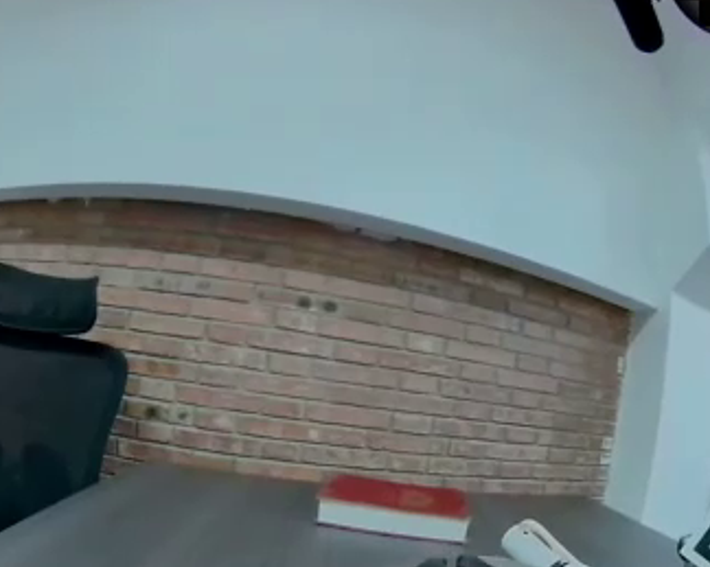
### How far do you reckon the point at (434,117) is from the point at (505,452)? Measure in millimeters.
1078

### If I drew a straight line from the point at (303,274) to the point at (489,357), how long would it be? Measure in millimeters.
614

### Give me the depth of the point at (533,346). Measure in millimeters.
962

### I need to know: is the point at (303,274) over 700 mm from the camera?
yes

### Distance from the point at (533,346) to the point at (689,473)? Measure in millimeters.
800

